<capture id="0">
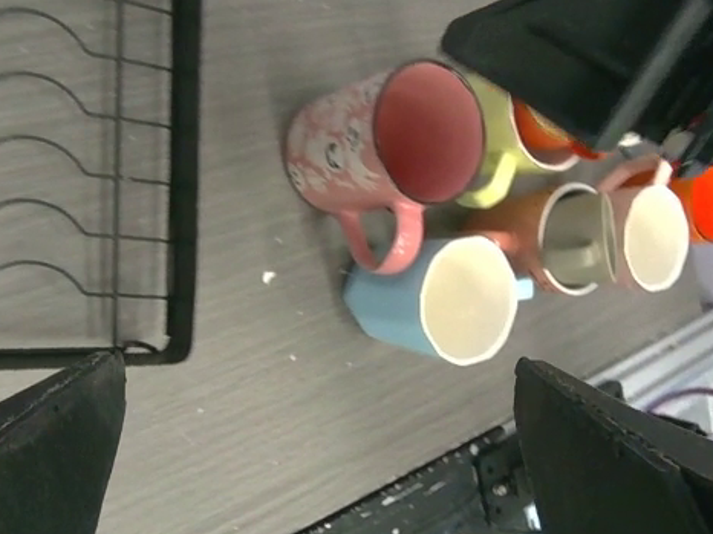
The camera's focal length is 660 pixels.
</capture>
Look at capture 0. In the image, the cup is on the right.
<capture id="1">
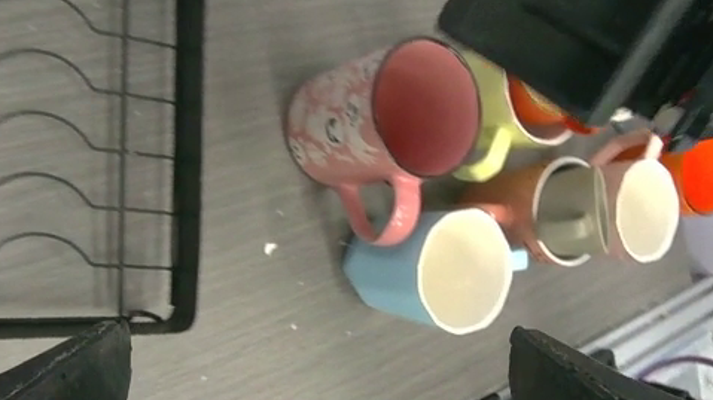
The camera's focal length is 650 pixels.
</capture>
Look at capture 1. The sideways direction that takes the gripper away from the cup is left.
